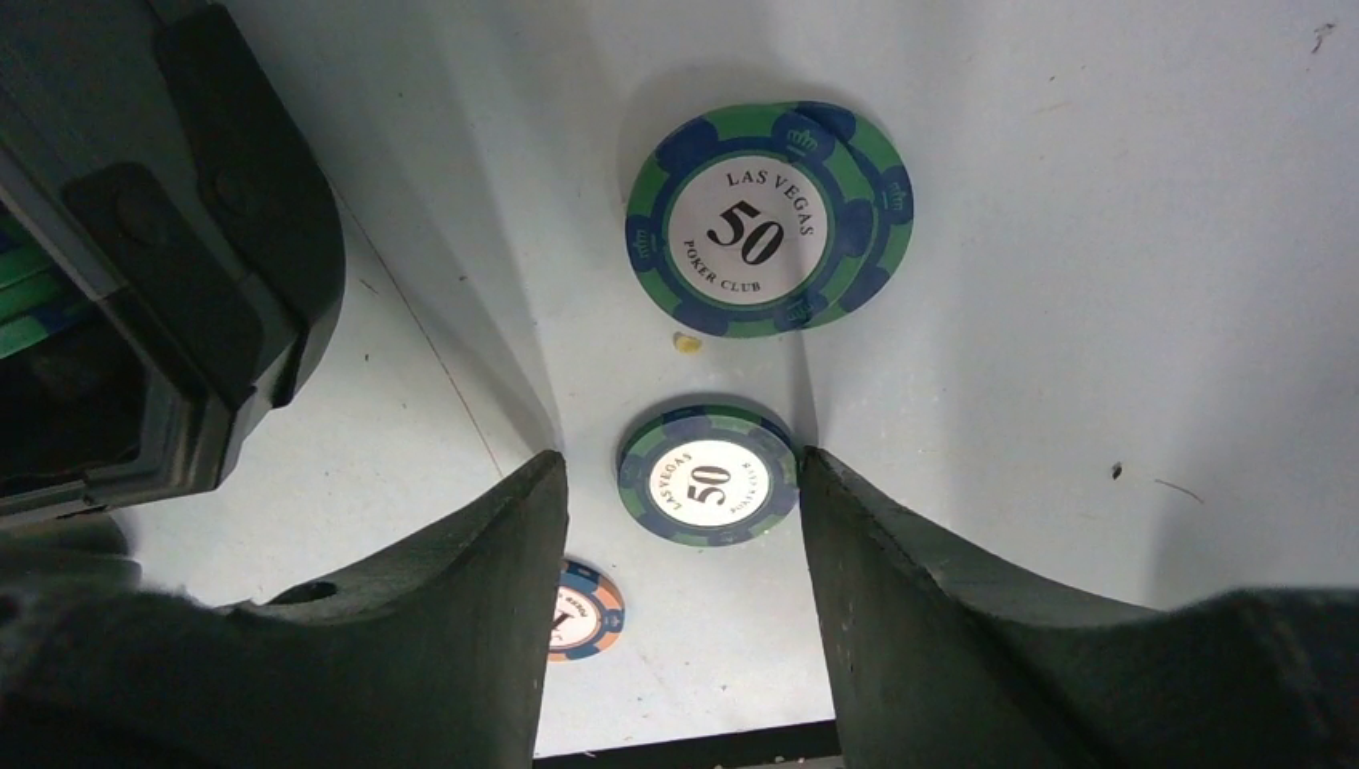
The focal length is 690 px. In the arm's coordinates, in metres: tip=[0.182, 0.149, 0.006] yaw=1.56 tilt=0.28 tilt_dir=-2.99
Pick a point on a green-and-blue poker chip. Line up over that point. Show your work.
Green-and-blue poker chip: at (710, 457)
Going straight down, the gripper lands at: (682, 466)
Gap right in the picture ≈ 0.006 m
Gap up in the picture ≈ 0.003 m
Picture right, in the arm's axes = (cos(yaw), sin(yaw)) = (cos(1.56), sin(1.56)) = (0.011, 1.000)
Picture up, in the arm's axes = (-sin(yaw), cos(yaw)) = (-1.000, 0.011)
Move = gap right × picture right + gap up × picture up = 0.006 × (0.011, 1.000) + 0.003 × (-1.000, 0.011) = (-0.003, 0.006) m
Target = tip + move = (0.182, 0.149) + (-0.003, 0.006) = (0.179, 0.155) m
Distance to move = √((-0.003)² + 0.006²) = 0.007 m
Lined up already (within 0.02 m)? 0.007 < 0.02, so yes
